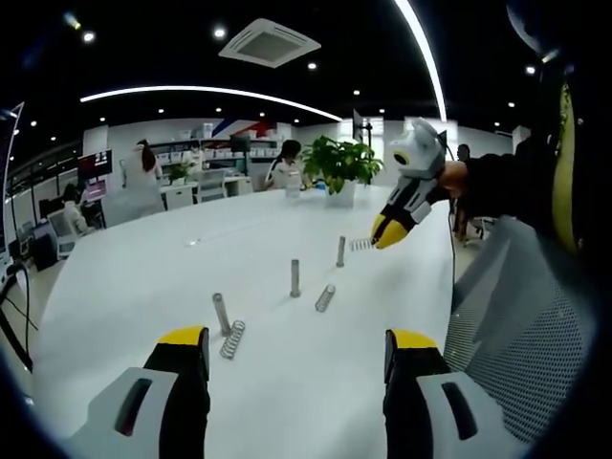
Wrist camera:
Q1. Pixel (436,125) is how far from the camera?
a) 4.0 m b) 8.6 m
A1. a) 4.0 m

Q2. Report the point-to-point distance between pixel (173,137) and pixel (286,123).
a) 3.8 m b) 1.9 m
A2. a) 3.8 m

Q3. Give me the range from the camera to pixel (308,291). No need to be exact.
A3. 0.3 m

